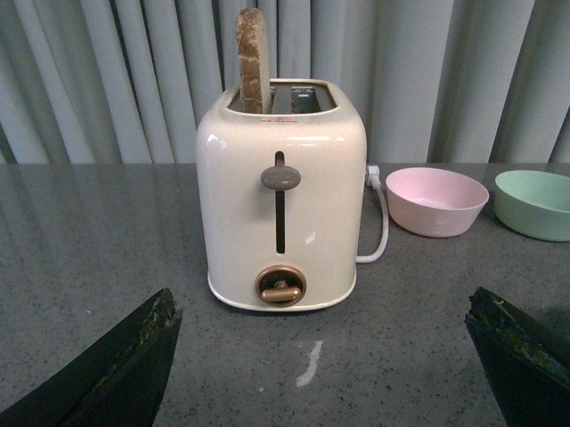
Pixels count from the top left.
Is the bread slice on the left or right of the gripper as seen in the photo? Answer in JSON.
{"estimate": "left"}
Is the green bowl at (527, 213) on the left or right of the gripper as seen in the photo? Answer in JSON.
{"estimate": "right"}
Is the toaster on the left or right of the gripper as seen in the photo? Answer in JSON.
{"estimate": "left"}
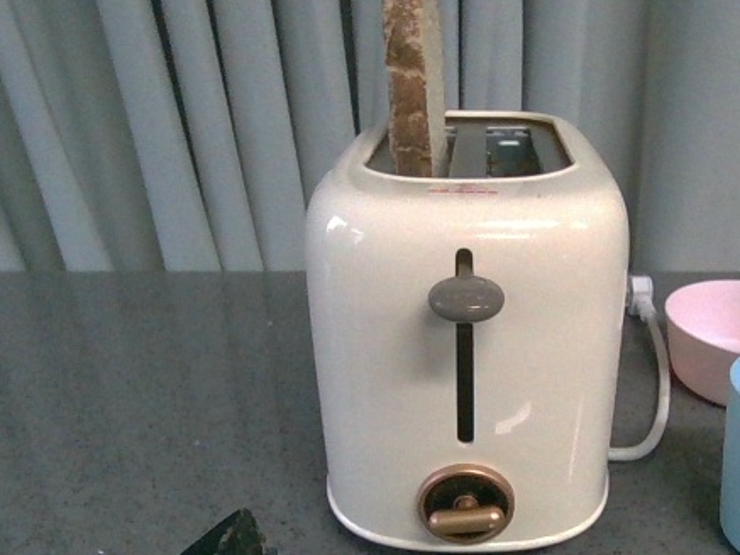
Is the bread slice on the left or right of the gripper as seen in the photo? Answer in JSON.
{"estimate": "left"}
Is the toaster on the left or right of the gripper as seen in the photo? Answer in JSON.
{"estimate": "left"}
